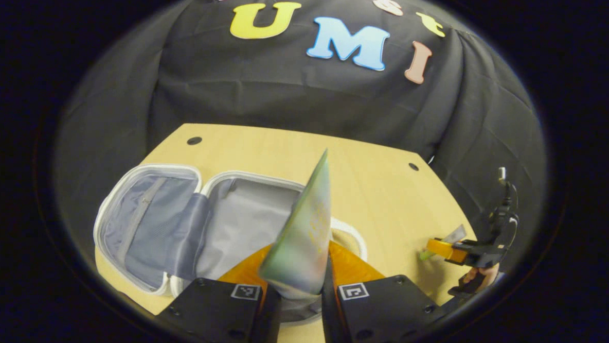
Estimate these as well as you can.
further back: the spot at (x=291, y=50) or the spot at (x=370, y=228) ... The spot at (x=291, y=50).
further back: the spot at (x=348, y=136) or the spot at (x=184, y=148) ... The spot at (x=348, y=136).
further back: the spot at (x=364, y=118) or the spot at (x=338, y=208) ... The spot at (x=364, y=118).
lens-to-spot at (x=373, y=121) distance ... 89.1 centimeters.
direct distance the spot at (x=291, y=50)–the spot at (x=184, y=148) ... 73.7 centimeters.
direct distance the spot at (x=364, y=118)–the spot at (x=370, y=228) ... 75.2 centimeters.
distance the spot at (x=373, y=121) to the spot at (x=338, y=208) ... 73.2 centimeters.
